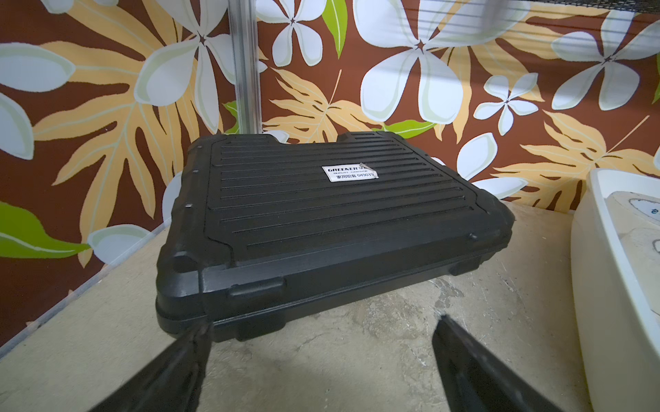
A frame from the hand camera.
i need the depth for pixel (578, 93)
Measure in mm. Around 376 mm
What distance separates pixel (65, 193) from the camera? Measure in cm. Around 23.2 cm
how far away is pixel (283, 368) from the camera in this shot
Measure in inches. Around 7.2 in
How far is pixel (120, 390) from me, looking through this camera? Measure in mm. Around 61 mm
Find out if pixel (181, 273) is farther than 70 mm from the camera Yes
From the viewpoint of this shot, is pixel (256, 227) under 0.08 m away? No
